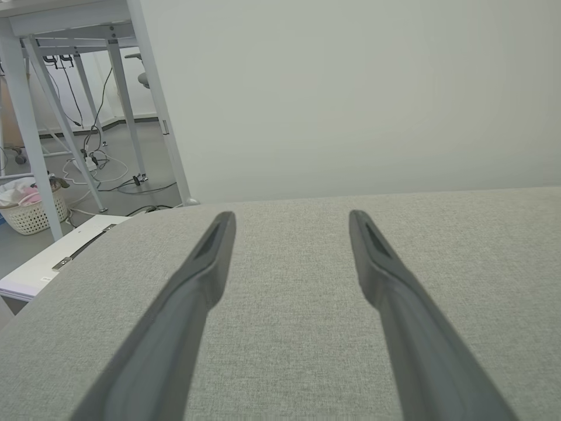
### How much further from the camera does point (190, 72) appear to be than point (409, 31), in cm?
8.4 cm.

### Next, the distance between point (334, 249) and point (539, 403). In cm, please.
20.8 cm.

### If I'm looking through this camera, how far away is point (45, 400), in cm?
22.6 cm.

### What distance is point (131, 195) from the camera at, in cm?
149.7 cm.

